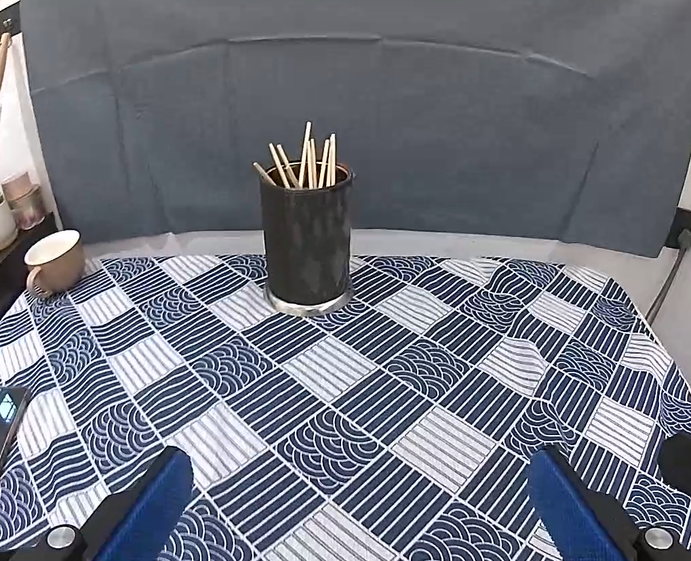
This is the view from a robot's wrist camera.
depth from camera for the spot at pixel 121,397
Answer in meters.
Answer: 0.39 m.
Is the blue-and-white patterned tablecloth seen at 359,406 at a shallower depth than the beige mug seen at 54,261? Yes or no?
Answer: Yes.
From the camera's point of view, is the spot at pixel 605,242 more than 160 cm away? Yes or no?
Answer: No.
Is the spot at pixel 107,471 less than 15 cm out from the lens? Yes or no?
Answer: No.
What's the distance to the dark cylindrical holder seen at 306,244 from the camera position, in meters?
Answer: 0.46 m.
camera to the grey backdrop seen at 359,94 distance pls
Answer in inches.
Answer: 22 in.
